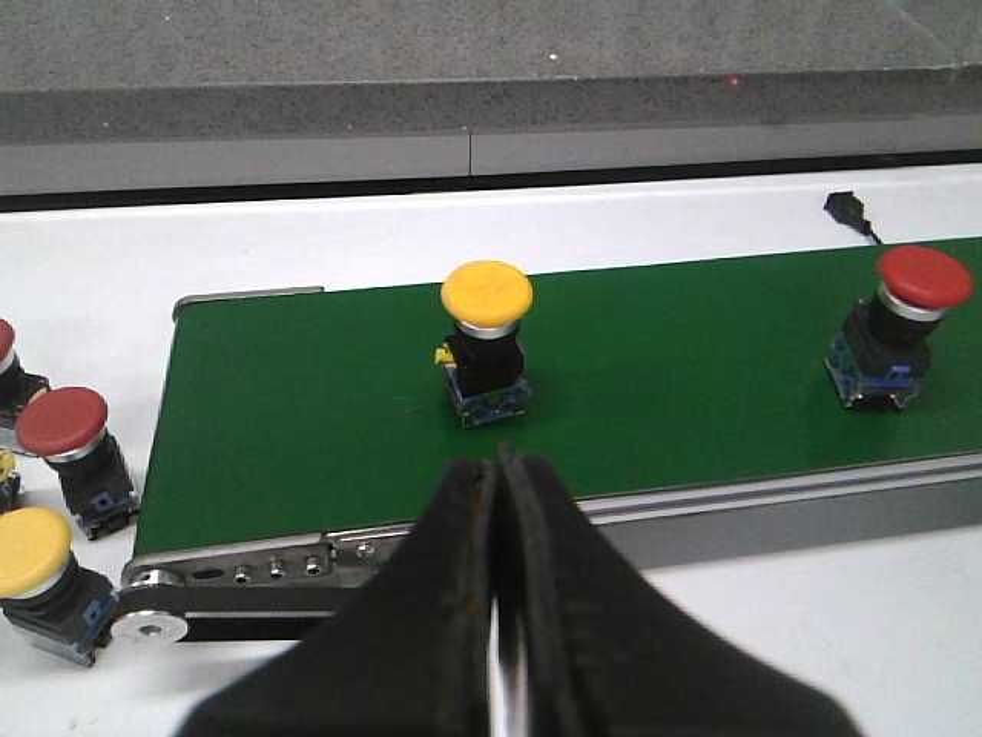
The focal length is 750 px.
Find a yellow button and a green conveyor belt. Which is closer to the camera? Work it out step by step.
Yellow button: at (485, 295), depth: about 30.6 cm
Green conveyor belt: at (309, 418), depth: about 35.5 cm
Comparison: 30.6 < 35.5
Closer: yellow button
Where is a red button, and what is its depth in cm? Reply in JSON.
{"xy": [63, 421], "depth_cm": 34.3}
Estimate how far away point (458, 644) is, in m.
0.07
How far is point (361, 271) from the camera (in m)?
0.53
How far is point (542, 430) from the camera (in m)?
0.35
